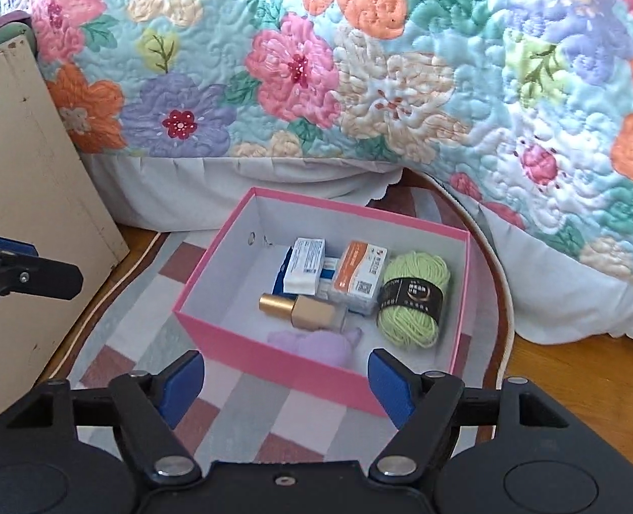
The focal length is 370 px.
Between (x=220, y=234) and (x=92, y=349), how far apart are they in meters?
0.254

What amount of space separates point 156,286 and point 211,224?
0.127 meters

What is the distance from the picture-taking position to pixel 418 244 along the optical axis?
44.9 cm

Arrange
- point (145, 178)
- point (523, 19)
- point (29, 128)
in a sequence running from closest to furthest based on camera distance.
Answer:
1. point (523, 19)
2. point (29, 128)
3. point (145, 178)

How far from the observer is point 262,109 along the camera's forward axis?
1.562 ft

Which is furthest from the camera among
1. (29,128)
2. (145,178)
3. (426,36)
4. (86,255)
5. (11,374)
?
(145,178)

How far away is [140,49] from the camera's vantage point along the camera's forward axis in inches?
14.98

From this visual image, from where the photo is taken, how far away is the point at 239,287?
0.501 m

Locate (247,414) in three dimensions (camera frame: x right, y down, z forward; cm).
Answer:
(-7.6, 17.8, 39.4)

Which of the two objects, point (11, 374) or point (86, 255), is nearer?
point (11, 374)

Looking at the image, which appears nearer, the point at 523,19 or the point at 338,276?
the point at 523,19

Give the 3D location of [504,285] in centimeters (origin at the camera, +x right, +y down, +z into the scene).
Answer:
(22.5, 3.2, 40.8)

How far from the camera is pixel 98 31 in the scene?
349mm

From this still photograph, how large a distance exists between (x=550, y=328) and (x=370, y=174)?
0.324 meters

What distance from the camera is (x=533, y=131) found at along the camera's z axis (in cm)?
28.3

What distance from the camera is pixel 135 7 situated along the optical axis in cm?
36.1

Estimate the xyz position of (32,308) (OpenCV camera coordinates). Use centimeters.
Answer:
(-37.4, 6.5, 38.9)

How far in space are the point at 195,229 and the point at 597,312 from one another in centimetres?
57.6

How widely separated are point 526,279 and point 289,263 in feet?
0.967

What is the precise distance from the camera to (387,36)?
11.39 inches

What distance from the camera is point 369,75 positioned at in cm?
34.0

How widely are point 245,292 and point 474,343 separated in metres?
0.309

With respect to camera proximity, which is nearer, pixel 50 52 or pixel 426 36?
pixel 426 36
